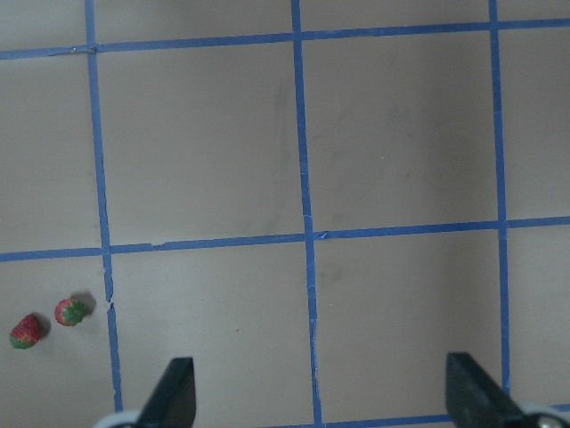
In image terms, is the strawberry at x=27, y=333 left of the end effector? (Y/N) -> Y.
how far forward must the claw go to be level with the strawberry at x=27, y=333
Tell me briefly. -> Roughly 11.8 inches.
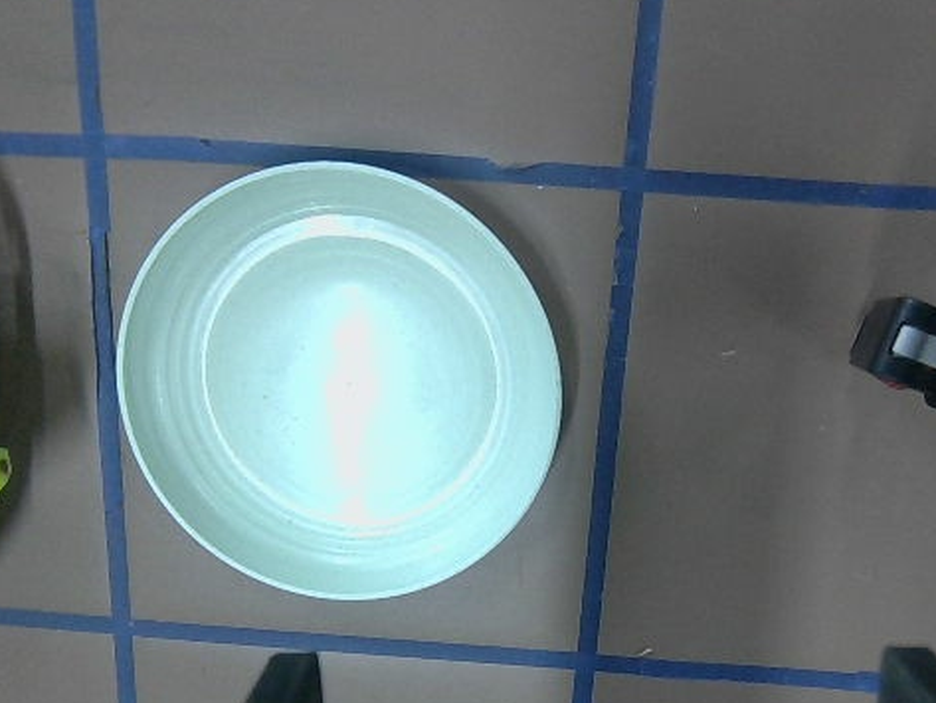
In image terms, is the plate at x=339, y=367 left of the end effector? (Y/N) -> Y.
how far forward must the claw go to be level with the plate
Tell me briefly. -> Roughly 10.6 inches.
